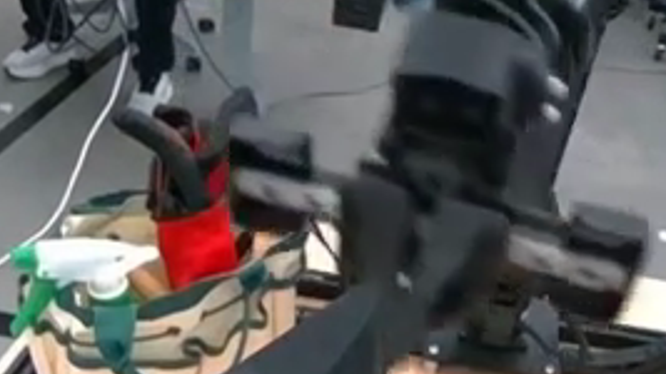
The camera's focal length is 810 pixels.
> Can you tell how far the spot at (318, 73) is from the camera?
approximately 129.2 in
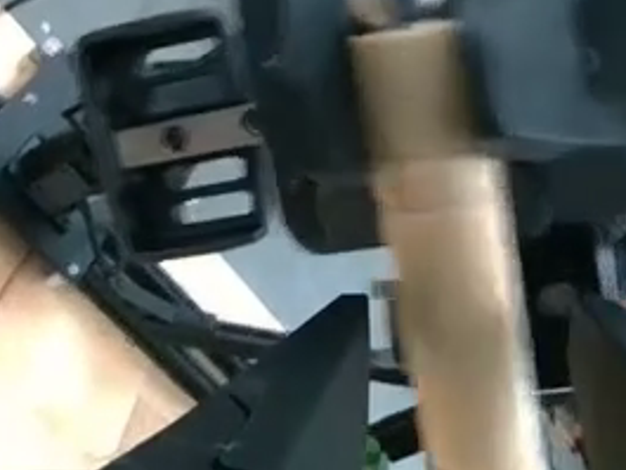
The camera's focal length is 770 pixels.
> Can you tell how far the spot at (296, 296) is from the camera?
approximately 114.8 in
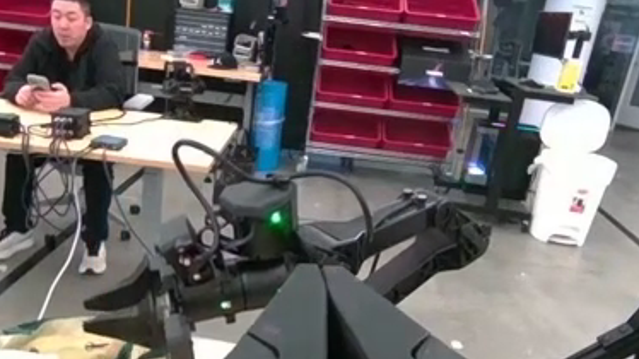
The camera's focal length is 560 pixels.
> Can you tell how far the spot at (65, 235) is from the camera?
approximately 115.1 in
